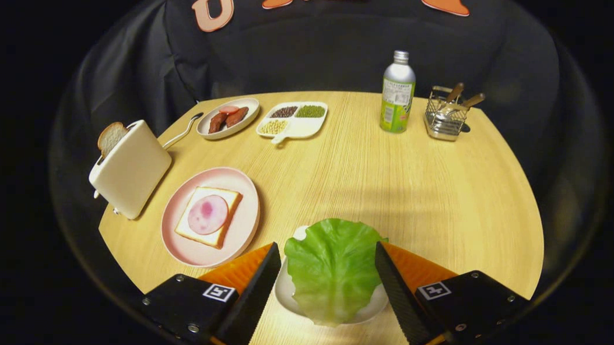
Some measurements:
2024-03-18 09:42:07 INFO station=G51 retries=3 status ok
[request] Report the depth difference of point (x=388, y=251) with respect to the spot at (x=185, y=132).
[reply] -413 mm
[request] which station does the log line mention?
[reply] G51
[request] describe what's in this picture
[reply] a gripper reaches towards a lettuce leaf on a wooden table that also has a toaster, a slice of bread with a round pink slice on it, a dish of sausages, a divided tray, a bottle and a small wire basket.
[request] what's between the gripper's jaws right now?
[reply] a leaf of lettuce
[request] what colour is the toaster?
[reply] the toaster is white or cream.
